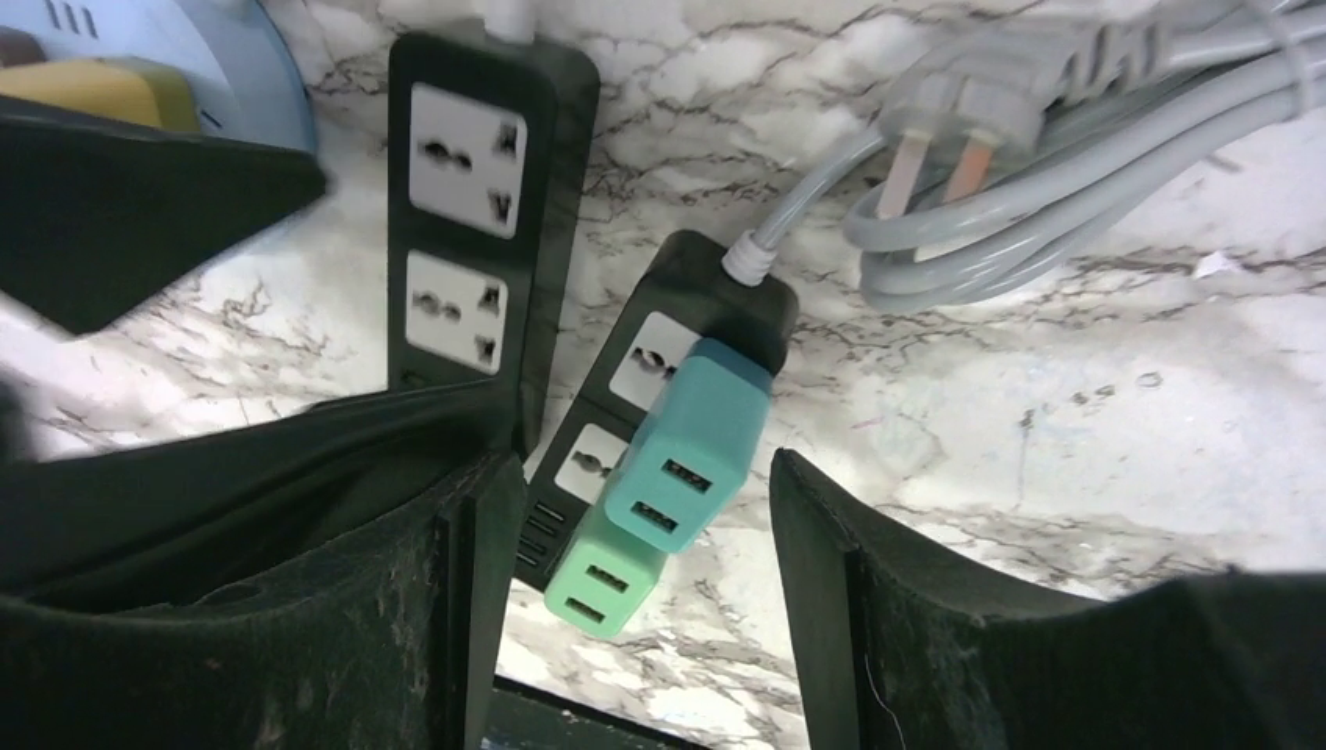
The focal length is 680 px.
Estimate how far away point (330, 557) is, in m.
0.087
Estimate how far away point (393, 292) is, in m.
0.217
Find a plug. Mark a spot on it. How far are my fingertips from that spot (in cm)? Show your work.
Where the fingertips would meet: at (642, 465), depth ≈ 14.9 cm
Plug: at (684, 469), depth ≈ 16.9 cm
Forward = object depth - fingertip depth = 16.9 - 14.9 = 2.0 cm
Right of the fingertips ≈ 1.0 cm
Down from the fingertips ≈ 0.4 cm
Straight-line distance = √(forward² + right² + down²) = √(2.0² + 1.0² + 0.4²) = 2.3 cm
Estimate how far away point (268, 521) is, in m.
0.109
